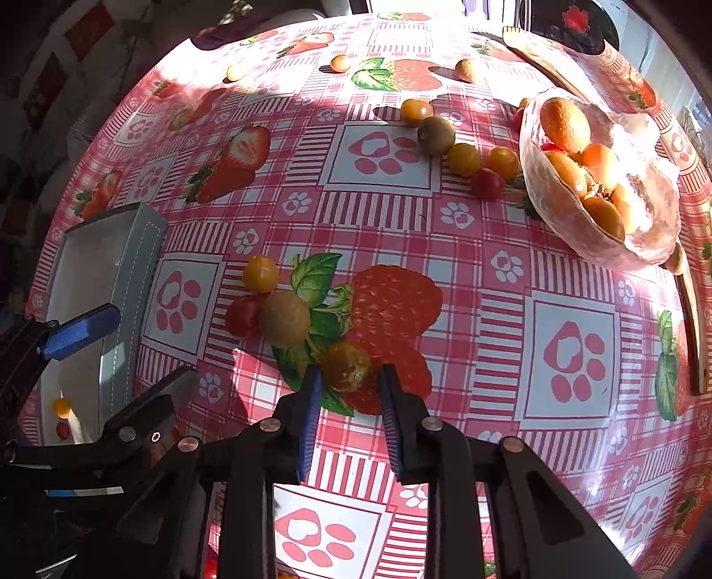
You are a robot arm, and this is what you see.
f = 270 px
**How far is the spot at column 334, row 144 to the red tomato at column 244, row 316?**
13.6 cm

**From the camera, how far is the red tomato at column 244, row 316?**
13.3 cm

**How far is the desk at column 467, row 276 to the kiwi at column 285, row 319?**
9.4 cm

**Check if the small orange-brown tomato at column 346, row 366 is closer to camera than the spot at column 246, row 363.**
yes

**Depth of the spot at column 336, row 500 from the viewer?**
11.7 cm

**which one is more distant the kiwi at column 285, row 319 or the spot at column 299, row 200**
the spot at column 299, row 200

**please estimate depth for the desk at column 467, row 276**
13.3 cm

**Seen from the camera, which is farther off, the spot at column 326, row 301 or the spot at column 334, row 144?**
the spot at column 334, row 144

